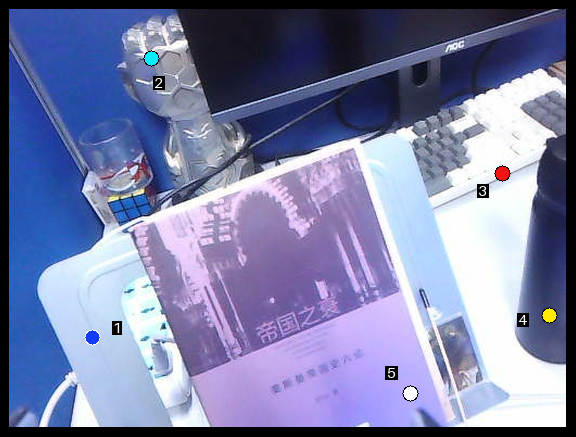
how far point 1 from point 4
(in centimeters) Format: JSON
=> {"result_cm": 37.2}
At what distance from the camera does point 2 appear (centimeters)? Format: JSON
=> {"result_cm": 61.7}
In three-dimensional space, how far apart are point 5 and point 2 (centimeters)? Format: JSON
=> {"result_cm": 49.5}
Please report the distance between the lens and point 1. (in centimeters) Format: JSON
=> {"result_cm": 32.2}
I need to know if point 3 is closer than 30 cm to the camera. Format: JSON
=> {"result": false}
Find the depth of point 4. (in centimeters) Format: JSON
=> {"result_cm": 43.6}
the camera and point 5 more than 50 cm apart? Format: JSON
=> {"result": false}
